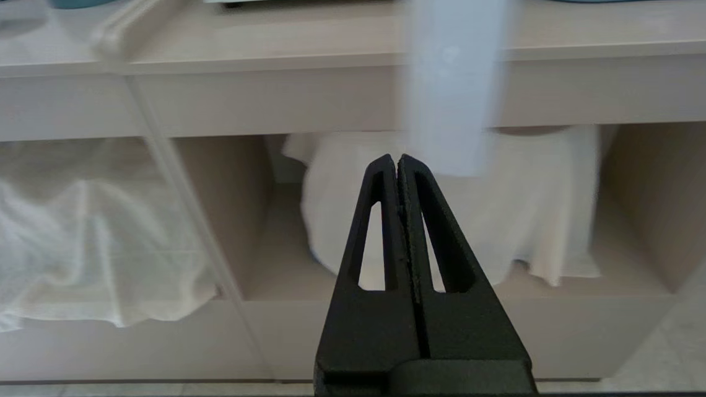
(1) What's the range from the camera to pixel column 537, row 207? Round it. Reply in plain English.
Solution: The z-distance from the camera to pixel column 537, row 207 is 27 inches.
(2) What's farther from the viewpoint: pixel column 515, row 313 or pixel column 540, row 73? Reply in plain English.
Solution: Given pixel column 515, row 313 and pixel column 540, row 73, the farther one from the lens is pixel column 515, row 313.
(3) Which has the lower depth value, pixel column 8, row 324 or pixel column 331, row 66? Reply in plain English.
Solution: Between pixel column 8, row 324 and pixel column 331, row 66, the lens is nearest to pixel column 331, row 66.
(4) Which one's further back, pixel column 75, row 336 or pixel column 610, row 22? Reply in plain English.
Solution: When pixel column 75, row 336 and pixel column 610, row 22 are compared by camera distance, the farther is pixel column 75, row 336.
